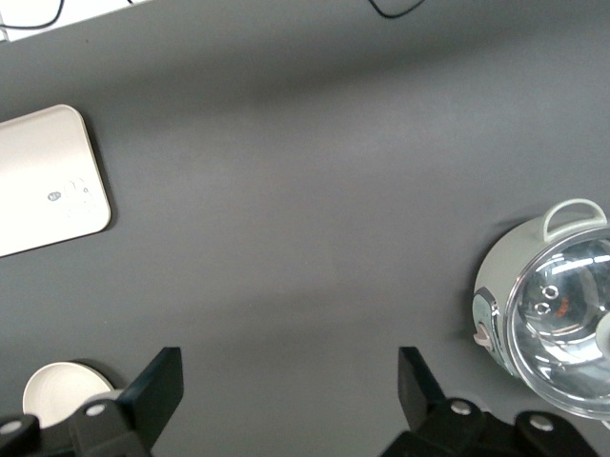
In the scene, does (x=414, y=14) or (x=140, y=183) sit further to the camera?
(x=140, y=183)

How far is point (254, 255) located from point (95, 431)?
20.49 inches

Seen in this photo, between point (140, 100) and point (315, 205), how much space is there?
1.120ft

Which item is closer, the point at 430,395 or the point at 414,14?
the point at 430,395

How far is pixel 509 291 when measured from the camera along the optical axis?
0.45m

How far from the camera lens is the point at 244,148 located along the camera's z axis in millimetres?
595

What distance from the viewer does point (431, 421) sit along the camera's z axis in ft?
0.34

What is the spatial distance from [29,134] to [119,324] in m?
0.37

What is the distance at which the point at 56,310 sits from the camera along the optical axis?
688 mm

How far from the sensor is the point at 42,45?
62.1 centimetres

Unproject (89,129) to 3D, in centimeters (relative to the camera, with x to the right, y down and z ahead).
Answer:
(-37.6, -17.4, 63.0)

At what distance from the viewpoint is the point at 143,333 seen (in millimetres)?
668

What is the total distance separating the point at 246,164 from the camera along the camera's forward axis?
0.60 metres

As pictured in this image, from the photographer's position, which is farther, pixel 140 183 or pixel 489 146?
pixel 140 183

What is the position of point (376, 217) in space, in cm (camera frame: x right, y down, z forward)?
(10.8, -2.0, 58.1)

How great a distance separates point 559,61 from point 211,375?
0.74 m

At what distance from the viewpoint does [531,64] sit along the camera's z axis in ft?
1.71

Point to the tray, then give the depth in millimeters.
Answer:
[48, 181], 651 millimeters
